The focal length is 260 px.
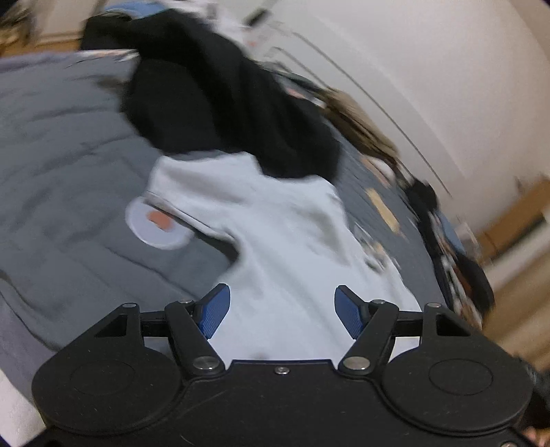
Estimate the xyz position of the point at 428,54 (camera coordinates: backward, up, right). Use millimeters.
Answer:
(-1318, 1239, 1054)

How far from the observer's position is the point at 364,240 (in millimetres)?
596

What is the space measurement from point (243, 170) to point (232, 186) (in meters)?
0.052

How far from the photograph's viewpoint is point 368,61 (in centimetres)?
144.2

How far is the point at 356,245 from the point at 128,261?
397mm

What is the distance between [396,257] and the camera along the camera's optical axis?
71.6 centimetres

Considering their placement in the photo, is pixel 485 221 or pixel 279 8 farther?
pixel 485 221

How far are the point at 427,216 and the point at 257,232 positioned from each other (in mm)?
1373

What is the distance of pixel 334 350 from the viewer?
27.2 centimetres

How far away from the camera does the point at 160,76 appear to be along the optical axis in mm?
272

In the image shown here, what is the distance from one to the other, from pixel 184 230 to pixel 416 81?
6.268 feet

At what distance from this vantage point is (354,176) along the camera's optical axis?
963mm

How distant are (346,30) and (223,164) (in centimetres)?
174.7

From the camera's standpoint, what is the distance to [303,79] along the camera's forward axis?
1.478 metres

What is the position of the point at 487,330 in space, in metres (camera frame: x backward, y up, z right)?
(-1.270, -0.737, 1.458)

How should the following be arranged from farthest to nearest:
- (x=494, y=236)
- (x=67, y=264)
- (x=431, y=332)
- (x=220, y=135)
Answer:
(x=494, y=236) > (x=220, y=135) > (x=67, y=264) > (x=431, y=332)

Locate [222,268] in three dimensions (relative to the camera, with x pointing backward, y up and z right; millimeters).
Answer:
(-262, -43, -62)

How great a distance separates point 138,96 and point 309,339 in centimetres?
36.5

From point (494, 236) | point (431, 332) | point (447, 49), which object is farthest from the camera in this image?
point (494, 236)

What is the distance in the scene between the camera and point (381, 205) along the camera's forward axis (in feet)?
3.298

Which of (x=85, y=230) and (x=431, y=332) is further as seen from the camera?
(x=85, y=230)

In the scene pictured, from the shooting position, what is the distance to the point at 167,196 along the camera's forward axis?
249 mm
